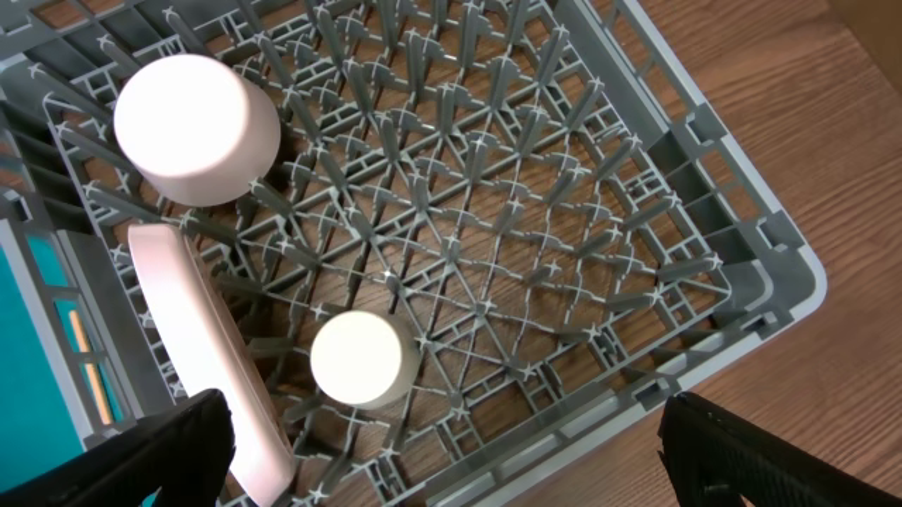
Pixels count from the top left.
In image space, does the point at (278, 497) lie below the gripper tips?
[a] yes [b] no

a

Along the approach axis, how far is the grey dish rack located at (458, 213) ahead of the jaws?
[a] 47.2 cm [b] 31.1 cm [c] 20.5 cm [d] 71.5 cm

b

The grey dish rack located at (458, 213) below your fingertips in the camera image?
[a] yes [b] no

b

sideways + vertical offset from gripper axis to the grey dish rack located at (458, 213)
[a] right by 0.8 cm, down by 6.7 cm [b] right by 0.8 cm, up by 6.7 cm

a

